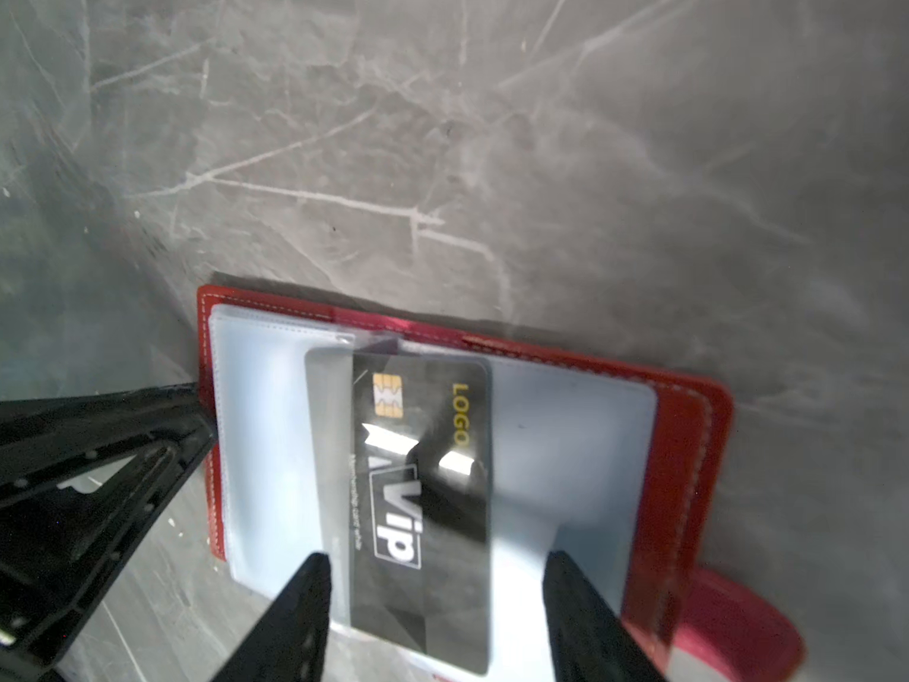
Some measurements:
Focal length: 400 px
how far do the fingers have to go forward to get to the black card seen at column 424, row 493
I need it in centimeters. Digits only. 1.8
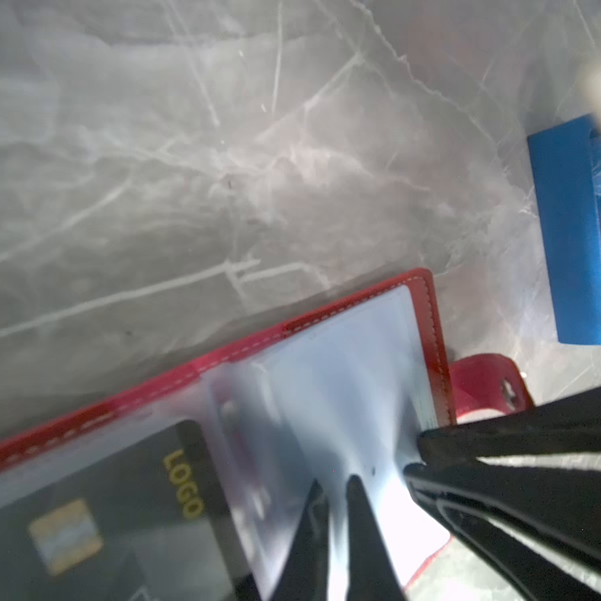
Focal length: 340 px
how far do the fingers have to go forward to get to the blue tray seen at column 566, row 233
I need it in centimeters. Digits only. 9.7
